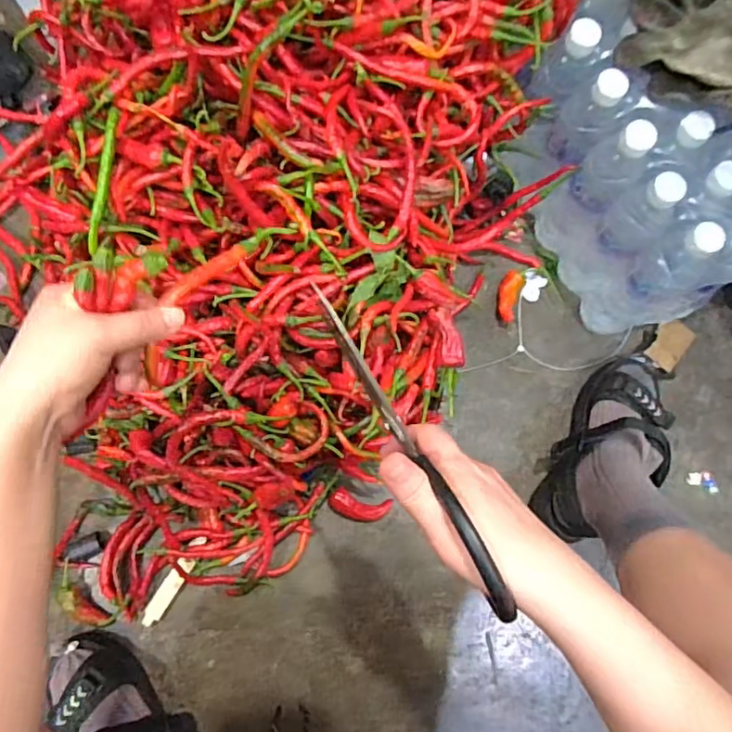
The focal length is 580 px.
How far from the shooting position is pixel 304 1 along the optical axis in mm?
516

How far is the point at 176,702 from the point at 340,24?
73.4 centimetres

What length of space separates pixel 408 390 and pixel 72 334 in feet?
1.167

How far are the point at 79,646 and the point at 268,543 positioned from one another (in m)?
0.235

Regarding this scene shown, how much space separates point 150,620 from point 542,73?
2.475ft

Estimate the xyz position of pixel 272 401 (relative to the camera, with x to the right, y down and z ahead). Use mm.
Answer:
(-97, 39, 592)

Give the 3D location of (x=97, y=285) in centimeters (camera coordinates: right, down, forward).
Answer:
(-16.2, -4.7, 35.0)

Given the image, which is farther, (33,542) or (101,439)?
(101,439)

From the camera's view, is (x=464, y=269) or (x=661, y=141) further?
(x=464, y=269)

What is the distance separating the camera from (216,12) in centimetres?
57.4

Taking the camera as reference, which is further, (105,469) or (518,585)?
(105,469)

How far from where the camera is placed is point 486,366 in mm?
760

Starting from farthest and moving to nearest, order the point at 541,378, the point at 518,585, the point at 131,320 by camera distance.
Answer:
the point at 541,378 > the point at 131,320 > the point at 518,585

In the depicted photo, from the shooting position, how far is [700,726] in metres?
0.255

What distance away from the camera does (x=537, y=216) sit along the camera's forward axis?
2.621 ft

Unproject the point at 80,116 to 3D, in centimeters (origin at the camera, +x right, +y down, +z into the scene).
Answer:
(-26.1, -22.5, 54.5)

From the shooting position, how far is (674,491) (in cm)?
74.3

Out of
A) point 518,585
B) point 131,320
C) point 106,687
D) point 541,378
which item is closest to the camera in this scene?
point 518,585

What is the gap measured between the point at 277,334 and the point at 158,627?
15.35 inches

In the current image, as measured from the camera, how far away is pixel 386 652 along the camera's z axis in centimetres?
67.1

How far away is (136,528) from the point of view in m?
0.666

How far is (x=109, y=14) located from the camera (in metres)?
0.609

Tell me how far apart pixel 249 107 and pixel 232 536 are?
461 mm
